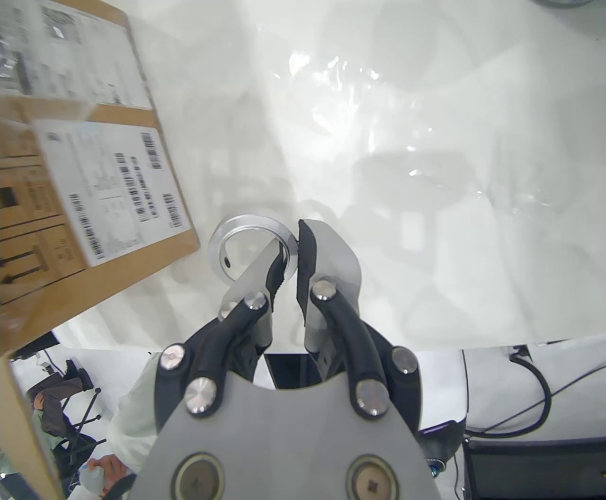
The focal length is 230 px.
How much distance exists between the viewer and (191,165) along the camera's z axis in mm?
220

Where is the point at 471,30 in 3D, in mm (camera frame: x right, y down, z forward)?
(106, -123, 114)

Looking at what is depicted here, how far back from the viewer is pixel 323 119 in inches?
6.39

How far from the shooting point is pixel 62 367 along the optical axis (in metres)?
2.448

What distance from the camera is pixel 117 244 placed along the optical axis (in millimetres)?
168

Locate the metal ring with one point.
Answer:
[236, 226]

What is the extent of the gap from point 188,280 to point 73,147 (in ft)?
0.573

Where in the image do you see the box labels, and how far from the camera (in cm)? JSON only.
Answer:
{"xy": [108, 179], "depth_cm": 16.8}

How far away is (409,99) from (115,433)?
0.820 meters

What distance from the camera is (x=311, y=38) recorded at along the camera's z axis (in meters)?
0.147

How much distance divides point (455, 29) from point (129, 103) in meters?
0.246

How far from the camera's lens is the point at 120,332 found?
39.9 cm

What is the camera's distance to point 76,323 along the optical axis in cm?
45.8

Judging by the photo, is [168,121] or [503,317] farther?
[168,121]

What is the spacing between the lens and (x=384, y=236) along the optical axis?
173 mm

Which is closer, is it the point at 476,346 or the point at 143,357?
the point at 476,346

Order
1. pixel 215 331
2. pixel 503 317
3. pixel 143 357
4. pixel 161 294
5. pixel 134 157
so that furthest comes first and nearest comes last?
pixel 143 357
pixel 161 294
pixel 134 157
pixel 503 317
pixel 215 331

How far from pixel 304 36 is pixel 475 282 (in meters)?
0.212

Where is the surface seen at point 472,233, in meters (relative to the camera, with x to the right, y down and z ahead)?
(0.127, -0.006, 0.149)
